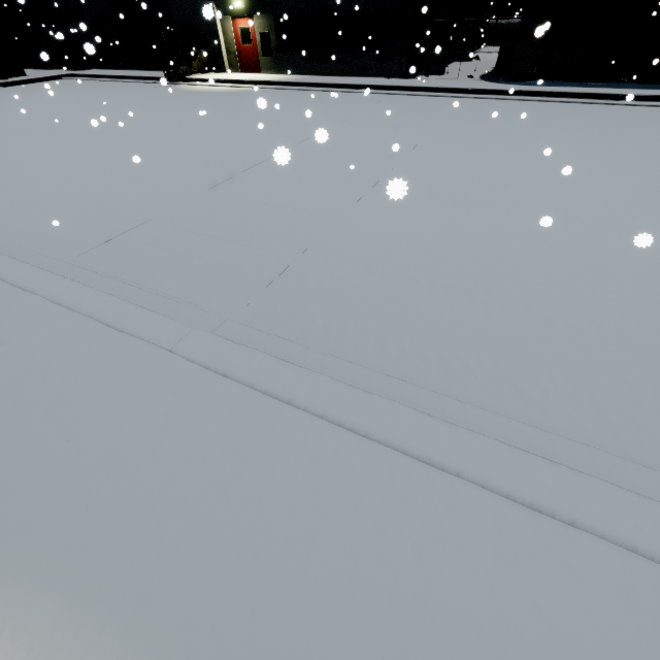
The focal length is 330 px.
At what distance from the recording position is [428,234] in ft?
16.4

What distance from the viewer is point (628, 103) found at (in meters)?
11.2

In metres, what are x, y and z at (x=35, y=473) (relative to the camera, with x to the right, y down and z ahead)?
(-1.98, 0.97, 2.21)

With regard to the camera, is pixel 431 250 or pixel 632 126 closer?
pixel 431 250

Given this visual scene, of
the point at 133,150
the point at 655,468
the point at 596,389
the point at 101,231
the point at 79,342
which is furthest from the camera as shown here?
the point at 133,150

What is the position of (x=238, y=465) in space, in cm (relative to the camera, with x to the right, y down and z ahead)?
(-62, 91, 223)

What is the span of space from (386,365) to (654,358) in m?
2.54

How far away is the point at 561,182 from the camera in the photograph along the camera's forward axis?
641 cm

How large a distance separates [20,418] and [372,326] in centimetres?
311

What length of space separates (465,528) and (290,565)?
1.02 meters

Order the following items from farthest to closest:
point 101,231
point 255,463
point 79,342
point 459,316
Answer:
point 101,231 > point 459,316 > point 79,342 > point 255,463

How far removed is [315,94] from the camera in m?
14.6

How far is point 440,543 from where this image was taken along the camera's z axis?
1861 mm

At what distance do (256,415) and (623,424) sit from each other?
2.92 meters

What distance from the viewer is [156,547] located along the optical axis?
1.88 meters

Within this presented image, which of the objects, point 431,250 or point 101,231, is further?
point 101,231

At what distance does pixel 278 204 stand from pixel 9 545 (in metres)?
5.48

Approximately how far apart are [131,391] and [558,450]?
334cm

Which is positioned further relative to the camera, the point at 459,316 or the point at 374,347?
the point at 459,316

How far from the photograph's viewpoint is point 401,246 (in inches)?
188

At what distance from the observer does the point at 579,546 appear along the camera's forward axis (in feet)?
6.01

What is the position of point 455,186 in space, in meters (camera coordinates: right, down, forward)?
(2.43, -2.79, 6.40)

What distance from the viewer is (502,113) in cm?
1082
